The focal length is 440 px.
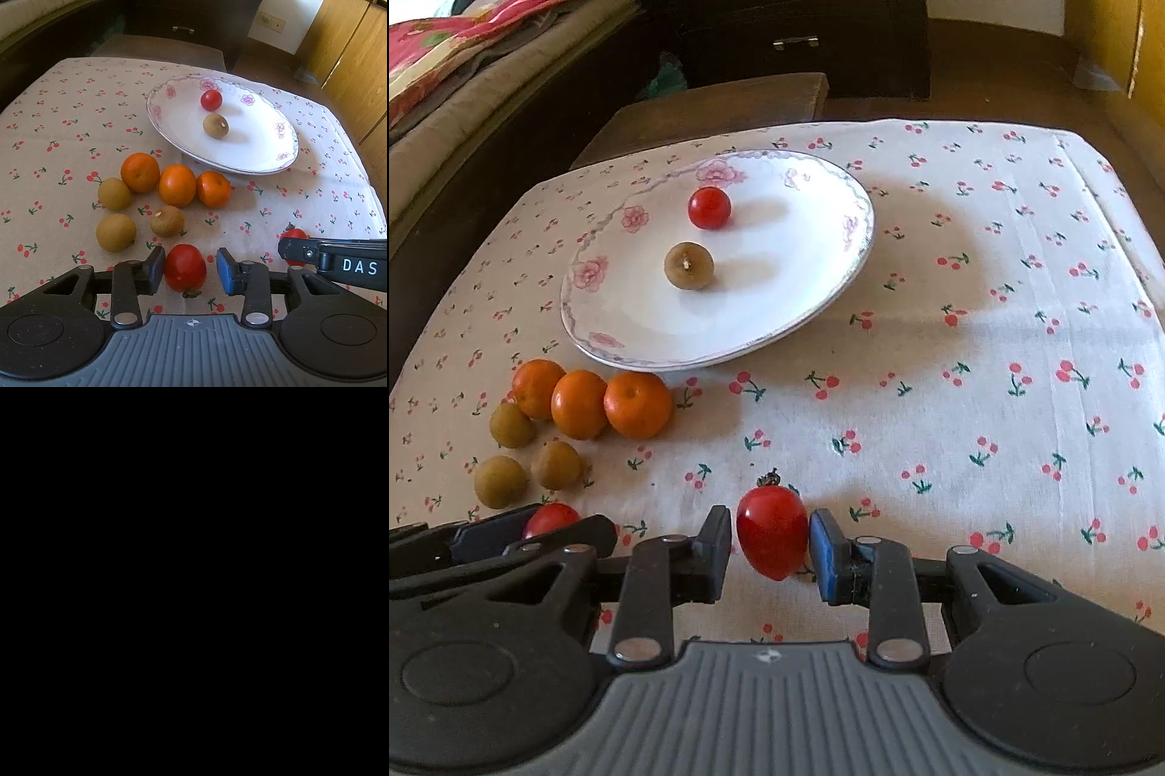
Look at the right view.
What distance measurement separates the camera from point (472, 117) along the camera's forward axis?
0.357 m

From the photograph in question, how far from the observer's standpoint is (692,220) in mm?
268

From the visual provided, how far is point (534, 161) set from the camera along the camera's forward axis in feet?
1.552

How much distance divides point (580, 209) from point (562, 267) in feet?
0.266

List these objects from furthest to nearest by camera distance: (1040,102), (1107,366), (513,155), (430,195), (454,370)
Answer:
(1040,102) > (513,155) > (430,195) > (454,370) > (1107,366)

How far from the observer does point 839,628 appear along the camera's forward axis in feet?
0.493

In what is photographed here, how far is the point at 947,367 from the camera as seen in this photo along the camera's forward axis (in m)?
0.196

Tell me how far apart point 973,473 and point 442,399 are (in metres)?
0.342

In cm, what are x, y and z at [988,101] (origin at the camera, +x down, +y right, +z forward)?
(-65.8, 47.8, 77.1)

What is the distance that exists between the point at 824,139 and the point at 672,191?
131 millimetres

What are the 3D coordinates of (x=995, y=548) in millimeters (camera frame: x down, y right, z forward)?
(62, 86, 152)

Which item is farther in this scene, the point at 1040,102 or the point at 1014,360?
the point at 1040,102

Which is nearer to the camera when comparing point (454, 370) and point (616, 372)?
point (616, 372)

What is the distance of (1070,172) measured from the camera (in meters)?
0.248

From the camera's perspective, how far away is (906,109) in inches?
30.59

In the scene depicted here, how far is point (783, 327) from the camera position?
184mm

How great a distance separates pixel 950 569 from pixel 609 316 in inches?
8.74

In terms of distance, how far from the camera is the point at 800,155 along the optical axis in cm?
25.8

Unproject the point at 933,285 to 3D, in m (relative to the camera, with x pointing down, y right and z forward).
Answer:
(-0.055, 0.084, 0.223)

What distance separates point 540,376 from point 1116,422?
0.287 meters

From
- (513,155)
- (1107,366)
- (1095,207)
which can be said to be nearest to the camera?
(1107,366)

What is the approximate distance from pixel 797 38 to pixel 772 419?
0.895m

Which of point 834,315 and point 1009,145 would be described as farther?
point 1009,145
